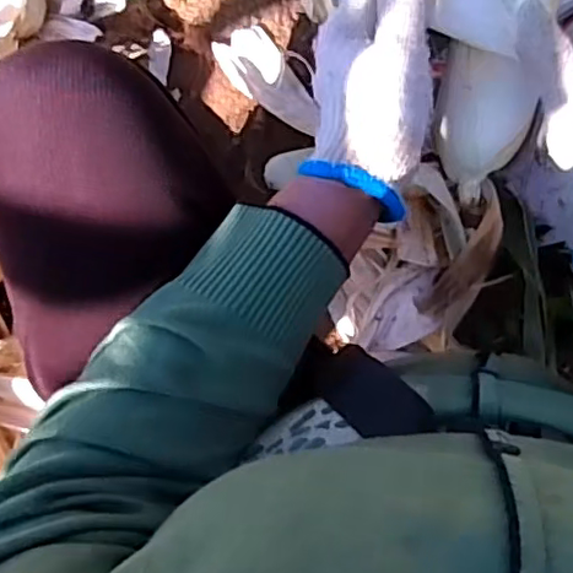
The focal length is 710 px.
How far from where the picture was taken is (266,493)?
237 mm

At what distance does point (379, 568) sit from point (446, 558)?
0.021 m

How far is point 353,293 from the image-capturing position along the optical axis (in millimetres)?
803

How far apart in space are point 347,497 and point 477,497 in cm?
4.4

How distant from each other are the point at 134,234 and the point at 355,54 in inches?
5.76

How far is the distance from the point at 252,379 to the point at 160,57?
52.9cm

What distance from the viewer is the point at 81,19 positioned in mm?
744

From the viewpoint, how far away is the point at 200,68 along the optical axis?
79.7 cm

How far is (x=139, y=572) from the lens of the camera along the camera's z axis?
220 millimetres

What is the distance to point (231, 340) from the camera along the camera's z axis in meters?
0.349

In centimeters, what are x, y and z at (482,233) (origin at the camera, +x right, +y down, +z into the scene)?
(21.2, -5.6, 73.4)

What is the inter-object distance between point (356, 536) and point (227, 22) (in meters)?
0.696

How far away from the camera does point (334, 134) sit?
1.201ft

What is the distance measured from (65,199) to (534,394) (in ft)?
0.811

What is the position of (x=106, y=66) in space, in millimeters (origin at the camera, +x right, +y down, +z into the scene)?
(-87, -109, 369)

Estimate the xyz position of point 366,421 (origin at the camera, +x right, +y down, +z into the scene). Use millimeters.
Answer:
(39, 63, 330)

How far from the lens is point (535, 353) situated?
741mm

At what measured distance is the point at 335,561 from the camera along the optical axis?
21.2 cm
